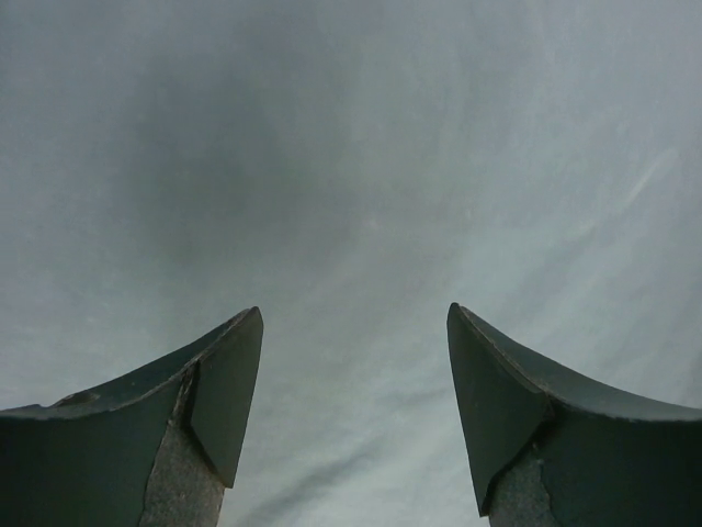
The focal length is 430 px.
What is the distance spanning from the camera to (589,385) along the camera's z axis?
82 mm

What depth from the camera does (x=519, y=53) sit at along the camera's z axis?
7.86 inches

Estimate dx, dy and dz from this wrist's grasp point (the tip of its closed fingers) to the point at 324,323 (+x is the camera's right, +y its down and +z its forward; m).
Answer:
(-0.014, 0.009, 0.052)

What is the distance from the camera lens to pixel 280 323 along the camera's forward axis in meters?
0.19

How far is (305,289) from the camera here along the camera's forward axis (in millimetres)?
193

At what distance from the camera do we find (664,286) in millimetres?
295

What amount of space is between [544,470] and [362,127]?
0.15 meters

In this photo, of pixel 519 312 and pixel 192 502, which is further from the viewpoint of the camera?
pixel 519 312

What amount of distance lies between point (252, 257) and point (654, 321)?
0.938 ft

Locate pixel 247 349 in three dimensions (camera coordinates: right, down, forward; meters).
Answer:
(-0.033, 0.026, 0.131)

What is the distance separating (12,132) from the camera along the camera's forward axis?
13.8cm

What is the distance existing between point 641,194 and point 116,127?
0.28 m

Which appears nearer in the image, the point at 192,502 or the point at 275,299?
the point at 192,502

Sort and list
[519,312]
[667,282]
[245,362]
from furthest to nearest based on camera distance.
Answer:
[667,282] → [519,312] → [245,362]

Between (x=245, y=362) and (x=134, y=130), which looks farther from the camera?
(x=134, y=130)

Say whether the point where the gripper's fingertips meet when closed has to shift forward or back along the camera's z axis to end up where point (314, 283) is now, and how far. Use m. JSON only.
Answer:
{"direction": "forward", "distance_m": 0.044}

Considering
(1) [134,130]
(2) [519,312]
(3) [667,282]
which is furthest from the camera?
(3) [667,282]

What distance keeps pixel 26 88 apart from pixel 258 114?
7.4 cm

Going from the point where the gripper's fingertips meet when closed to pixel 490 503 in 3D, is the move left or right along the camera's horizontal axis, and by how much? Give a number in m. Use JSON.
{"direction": "right", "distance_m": 0.034}

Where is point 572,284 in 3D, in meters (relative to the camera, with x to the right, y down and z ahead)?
(0.130, 0.012, 0.259)

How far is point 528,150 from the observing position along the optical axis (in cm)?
21.8

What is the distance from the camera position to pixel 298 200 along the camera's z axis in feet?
0.59

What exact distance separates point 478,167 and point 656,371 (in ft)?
0.79

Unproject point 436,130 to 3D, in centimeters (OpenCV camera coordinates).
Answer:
(3.6, -6.1, 19.5)

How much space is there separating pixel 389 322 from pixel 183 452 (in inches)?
5.54

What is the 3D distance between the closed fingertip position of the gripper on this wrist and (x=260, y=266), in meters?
0.05

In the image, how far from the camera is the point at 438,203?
0.678 feet
